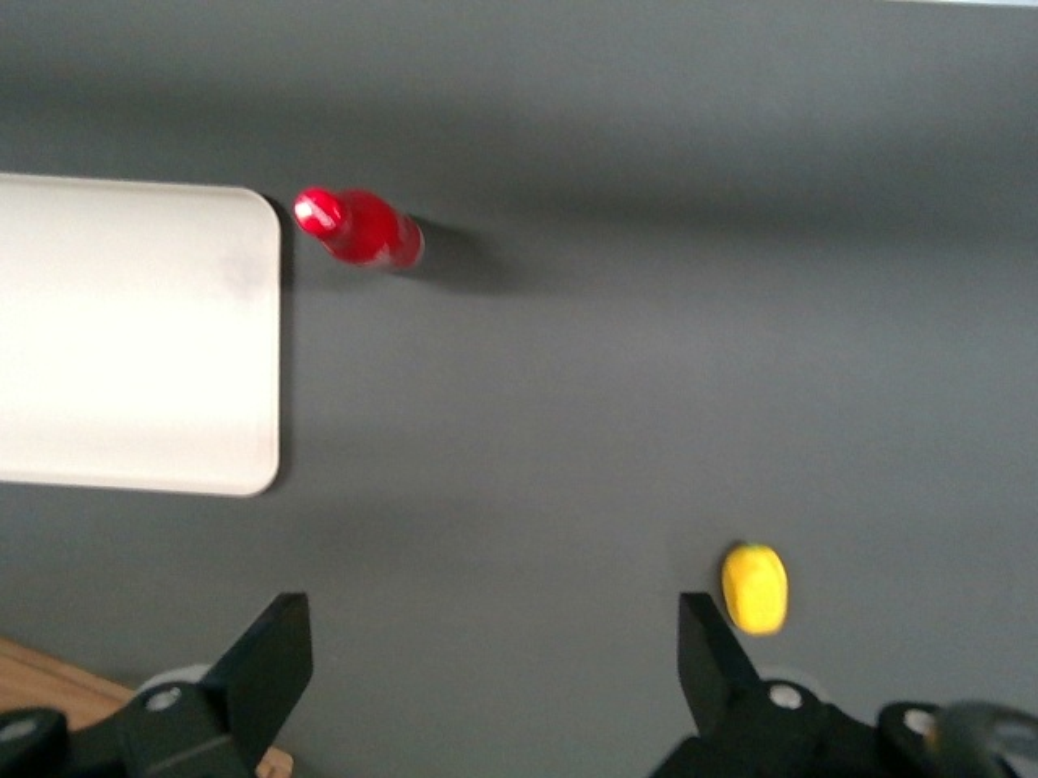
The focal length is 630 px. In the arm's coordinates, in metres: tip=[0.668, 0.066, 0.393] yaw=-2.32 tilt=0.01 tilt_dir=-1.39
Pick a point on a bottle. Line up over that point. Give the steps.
Bottle: at (359, 226)
Going straight down, the gripper lands at: (514, 396)
Gap right in the picture ≈ -0.091 m
Gap up in the picture ≈ 0.130 m
Picture right, in the arm's axes = (cos(yaw), sin(yaw)) = (cos(-2.32), sin(-2.32)) = (-0.681, -0.732)
Picture up, in the arm's axes = (-sin(yaw), cos(yaw)) = (0.732, -0.681)
Move = gap right * picture right + gap up * picture up = -0.091 * (-0.681, -0.732) + 0.130 * (0.732, -0.681) = (0.157, -0.022) m
Target = tip + move = (0.668, 0.066) + (0.157, -0.022) = (0.825, 0.044) m
Distance to move = sqrt(0.157^2 + (-0.022)^2) = 0.159 m
Lined up already (within 0.02 m)? 0.159 >= 0.02, so no
